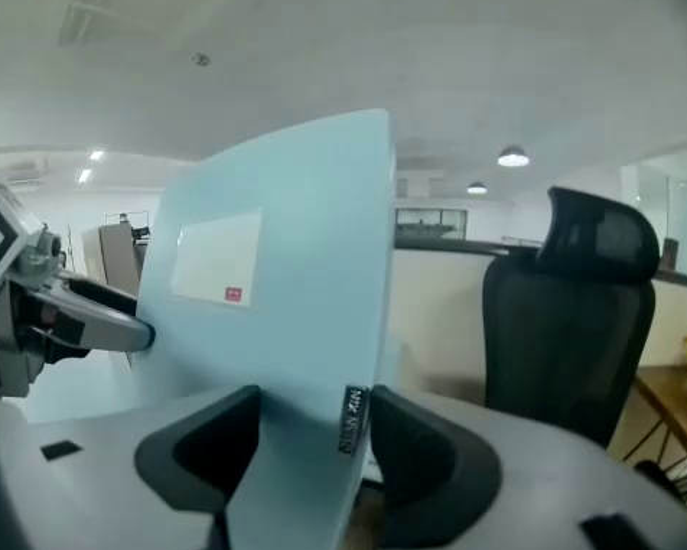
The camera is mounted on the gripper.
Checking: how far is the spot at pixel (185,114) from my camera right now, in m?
2.071
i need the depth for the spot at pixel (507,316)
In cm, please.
35.2
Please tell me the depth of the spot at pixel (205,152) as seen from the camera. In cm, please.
267.6
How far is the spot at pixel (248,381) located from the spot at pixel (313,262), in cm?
7.3
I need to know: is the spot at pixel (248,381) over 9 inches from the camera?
No
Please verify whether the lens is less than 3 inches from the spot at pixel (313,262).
No
